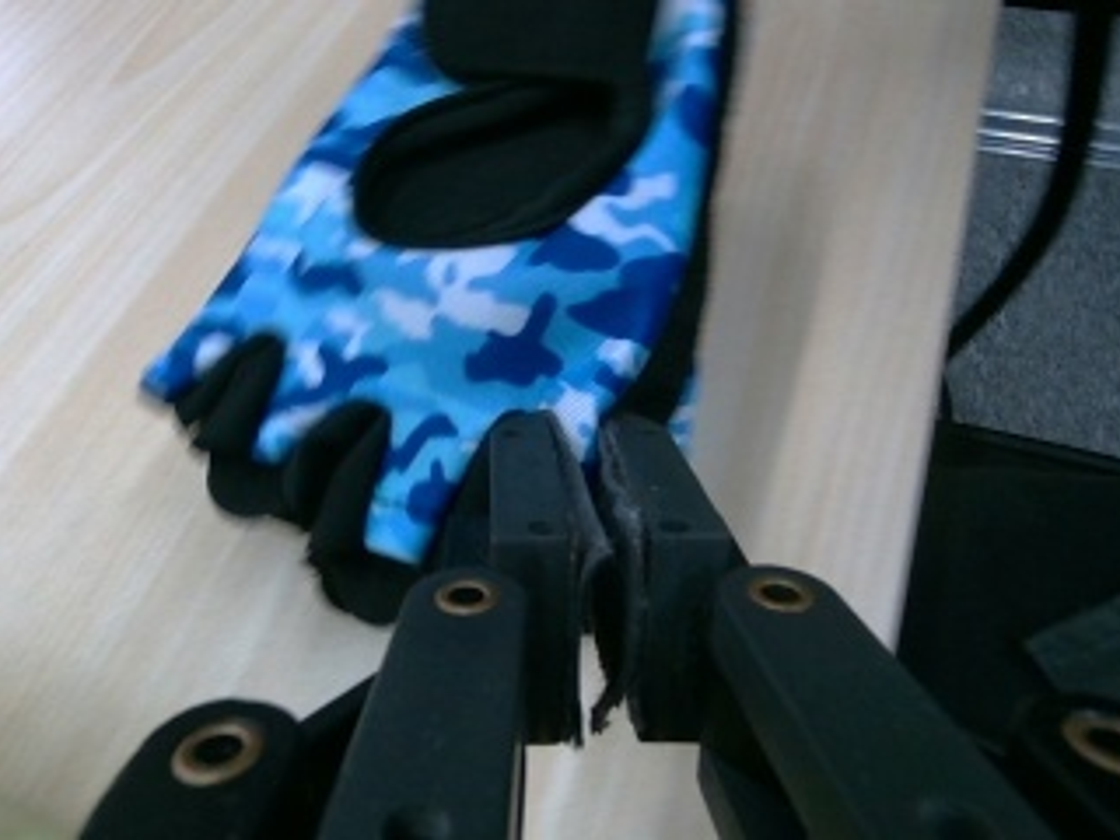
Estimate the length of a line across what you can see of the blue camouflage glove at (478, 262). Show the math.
Actual size ≈ 7.6 cm
Edge pixels: (312, 141), (673, 406)
Size in pixels = sqrt((673 - 312)^2 + (406 - 141)^2) = 448 px
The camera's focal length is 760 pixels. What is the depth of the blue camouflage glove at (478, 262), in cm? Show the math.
Depth = focal length * actual size / size in pixels = 760 * 7.6 / 448 = 12.9 cm
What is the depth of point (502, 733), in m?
0.05
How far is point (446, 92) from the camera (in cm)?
12.8
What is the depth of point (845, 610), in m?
0.07
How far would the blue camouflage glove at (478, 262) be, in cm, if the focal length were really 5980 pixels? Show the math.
Depth = focal length * actual size / size in pixels = 5980 * 7.6 / 448 = 101.4 cm
